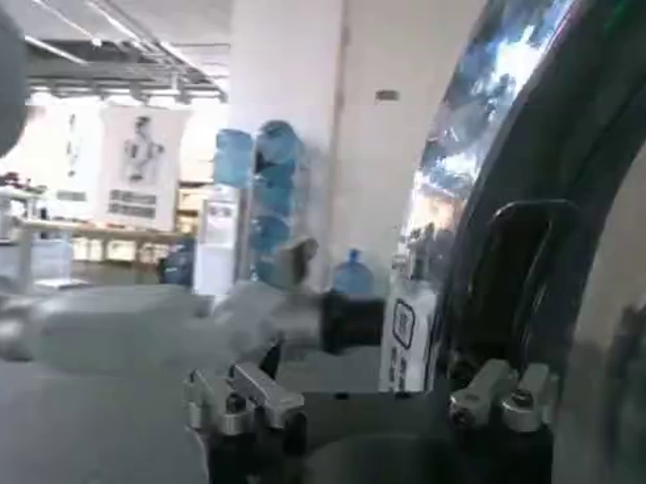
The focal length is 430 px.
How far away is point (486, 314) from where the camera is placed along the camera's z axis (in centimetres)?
17.1

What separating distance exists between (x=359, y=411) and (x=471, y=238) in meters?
0.08

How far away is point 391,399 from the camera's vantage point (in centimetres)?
14.6

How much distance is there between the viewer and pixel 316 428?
0.431 feet

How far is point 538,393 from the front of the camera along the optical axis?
13.3cm

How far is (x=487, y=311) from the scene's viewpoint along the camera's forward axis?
6.70 inches

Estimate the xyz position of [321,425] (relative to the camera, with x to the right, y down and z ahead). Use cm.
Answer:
(0.0, 5.7, 13.2)

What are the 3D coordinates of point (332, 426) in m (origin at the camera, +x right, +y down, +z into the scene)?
(0.003, 0.057, 0.131)

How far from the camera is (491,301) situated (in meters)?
0.17

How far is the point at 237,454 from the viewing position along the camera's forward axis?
12.0 cm

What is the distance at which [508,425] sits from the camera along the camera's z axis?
0.426 ft

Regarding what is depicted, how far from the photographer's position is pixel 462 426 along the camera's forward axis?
130 millimetres

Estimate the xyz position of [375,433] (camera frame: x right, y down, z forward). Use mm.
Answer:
(16, 58, 129)
